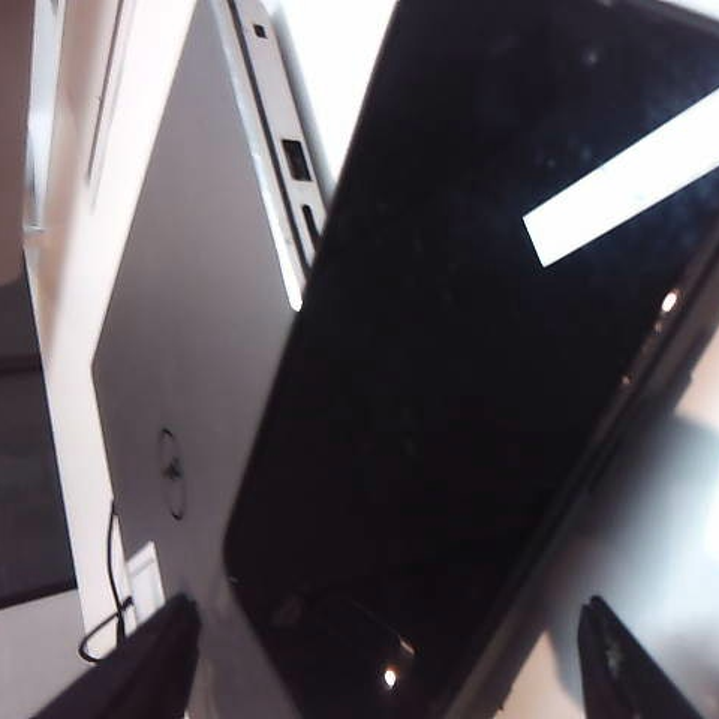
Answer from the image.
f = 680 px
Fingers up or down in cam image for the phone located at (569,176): Up
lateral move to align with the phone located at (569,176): Right: 2.5 cm
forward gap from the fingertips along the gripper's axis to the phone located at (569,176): 4.1 cm
